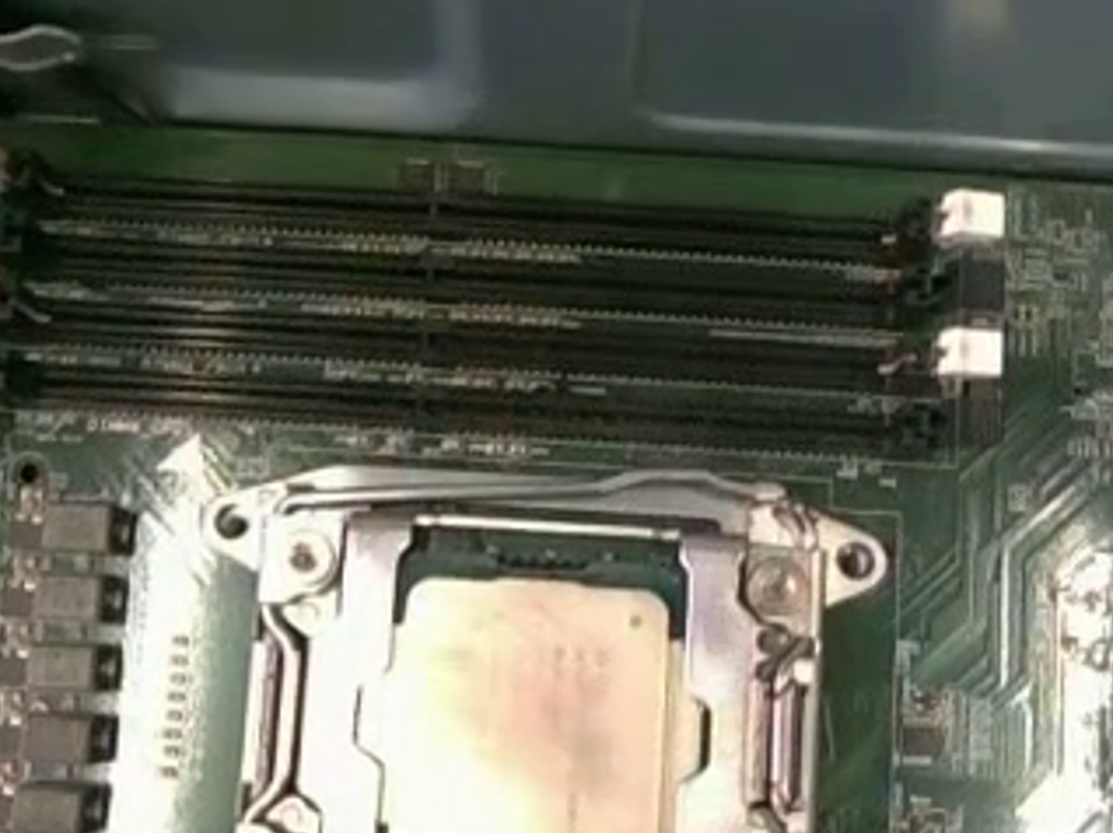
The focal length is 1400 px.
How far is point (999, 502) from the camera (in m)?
0.212
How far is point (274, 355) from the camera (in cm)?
21.2
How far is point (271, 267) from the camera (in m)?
0.213
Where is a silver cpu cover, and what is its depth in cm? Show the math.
Location: (523, 764)
Edges: (251, 723), (818, 739)
Apparent size = √((818 − 251)² + (739 − 723)²) = 567 px
Actual size ≈ 8.2 cm
Depth = focal length × actual size / apparent size = 1400 × 8.2 / 567 = 20.2 cm
